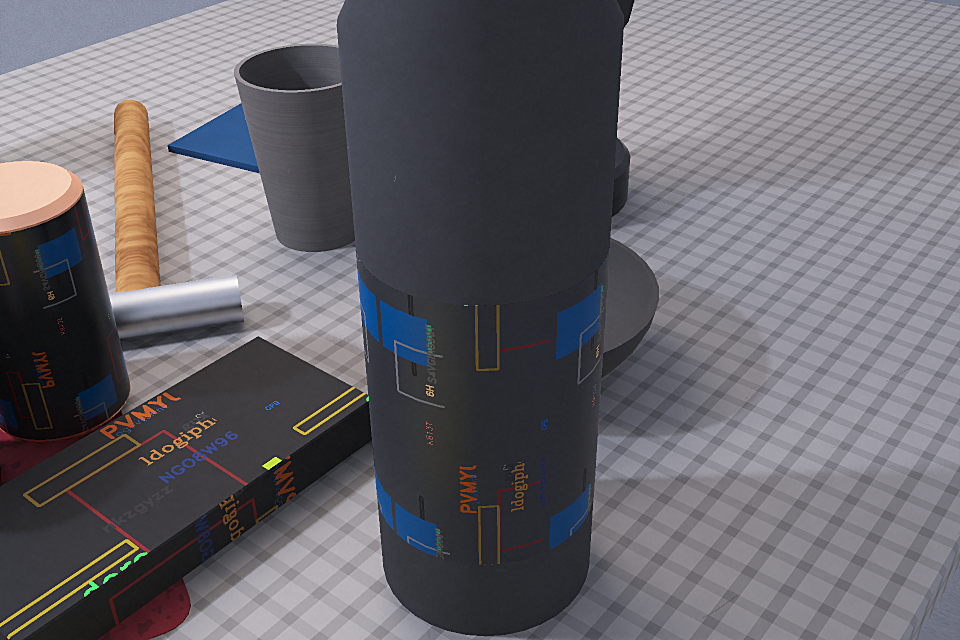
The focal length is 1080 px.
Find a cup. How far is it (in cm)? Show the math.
Location: (300, 142)
Edge pixels: (285, 46), (302, 250)
Apparent size = sqrt((302 - 285)^2 + (250 - 46)^2) = 205 px
Real size ≈ 12.6 cm
Depth = focal length * real size / apparent size = 1080 * 12.6 / 205 = 66.4 cm
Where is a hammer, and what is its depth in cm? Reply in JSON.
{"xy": [139, 249], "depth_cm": 63.0}
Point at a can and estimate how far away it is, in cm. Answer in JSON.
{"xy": [54, 310], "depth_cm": 48.6}
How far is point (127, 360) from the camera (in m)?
0.582
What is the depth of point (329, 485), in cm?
49.9
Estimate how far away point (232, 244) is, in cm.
68.6
